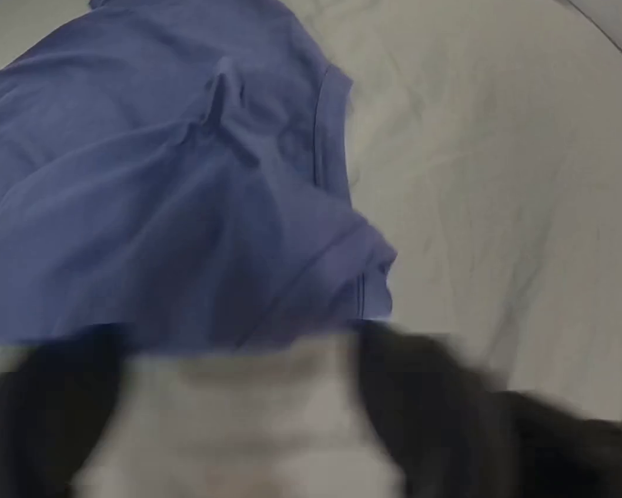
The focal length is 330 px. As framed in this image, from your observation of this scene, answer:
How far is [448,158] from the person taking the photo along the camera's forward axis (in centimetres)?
18.0

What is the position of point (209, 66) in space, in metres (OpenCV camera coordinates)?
(-0.068, -0.128, 0.204)

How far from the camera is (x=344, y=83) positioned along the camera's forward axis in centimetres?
19.8

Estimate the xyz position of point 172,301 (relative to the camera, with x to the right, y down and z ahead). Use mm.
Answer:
(-76, 32, 176)

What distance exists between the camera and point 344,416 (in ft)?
0.456

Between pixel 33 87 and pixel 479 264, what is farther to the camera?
pixel 33 87

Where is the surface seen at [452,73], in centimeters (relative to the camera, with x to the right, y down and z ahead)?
(10.5, -11.4, 20.3)

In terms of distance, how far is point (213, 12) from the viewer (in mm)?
220

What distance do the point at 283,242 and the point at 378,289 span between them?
0.056 meters

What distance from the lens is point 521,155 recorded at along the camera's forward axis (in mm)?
178

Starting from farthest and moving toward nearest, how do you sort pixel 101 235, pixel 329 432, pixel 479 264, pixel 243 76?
pixel 243 76, pixel 101 235, pixel 479 264, pixel 329 432

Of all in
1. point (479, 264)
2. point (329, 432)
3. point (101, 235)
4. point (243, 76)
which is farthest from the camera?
point (243, 76)

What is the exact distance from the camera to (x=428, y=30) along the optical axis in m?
0.221

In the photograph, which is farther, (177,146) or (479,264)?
(177,146)

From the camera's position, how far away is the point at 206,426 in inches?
5.41

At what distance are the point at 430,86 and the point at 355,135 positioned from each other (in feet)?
0.226

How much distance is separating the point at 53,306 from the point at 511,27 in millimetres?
417

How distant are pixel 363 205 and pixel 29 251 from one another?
0.715 feet

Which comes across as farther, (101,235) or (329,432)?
(101,235)

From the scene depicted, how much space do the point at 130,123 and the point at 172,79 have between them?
4.6 centimetres

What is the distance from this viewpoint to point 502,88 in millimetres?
197

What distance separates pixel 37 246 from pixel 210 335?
0.135 metres

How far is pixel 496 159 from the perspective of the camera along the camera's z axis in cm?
17.8
